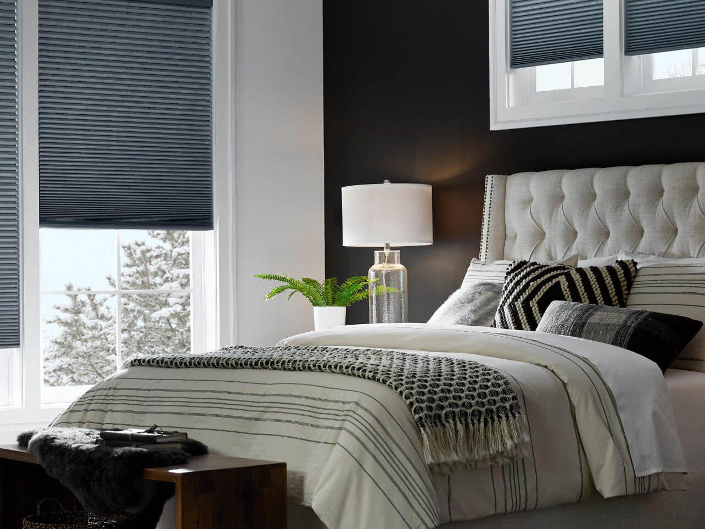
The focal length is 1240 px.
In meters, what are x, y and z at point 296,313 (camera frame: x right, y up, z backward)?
(-0.29, -0.25, -6.38)

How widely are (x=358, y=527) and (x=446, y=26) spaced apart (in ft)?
11.2

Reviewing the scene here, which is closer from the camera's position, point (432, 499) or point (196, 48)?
point (432, 499)

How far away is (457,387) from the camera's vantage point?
3.33 meters

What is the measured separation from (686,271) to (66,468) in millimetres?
2265

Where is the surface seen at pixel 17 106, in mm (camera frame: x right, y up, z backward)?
(-1520, 715, -5570)

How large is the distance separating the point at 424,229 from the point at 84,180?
1.60 m

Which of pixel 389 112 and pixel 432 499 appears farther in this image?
pixel 389 112

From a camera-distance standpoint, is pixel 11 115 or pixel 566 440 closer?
pixel 566 440

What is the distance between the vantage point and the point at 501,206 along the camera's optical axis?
5437 millimetres

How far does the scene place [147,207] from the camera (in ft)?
19.3

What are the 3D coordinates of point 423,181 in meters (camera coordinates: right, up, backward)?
(0.35, 0.41, -6.05)

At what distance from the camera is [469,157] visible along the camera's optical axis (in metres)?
5.82

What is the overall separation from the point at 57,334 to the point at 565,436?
298 centimetres

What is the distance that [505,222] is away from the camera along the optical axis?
5.42 m

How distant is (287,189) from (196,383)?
2.69m

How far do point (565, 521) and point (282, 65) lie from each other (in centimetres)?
341

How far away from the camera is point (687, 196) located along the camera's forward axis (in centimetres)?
473

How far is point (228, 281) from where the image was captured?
6.11 metres

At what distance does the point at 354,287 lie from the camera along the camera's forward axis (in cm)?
605

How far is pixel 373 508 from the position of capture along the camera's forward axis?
10.0 feet
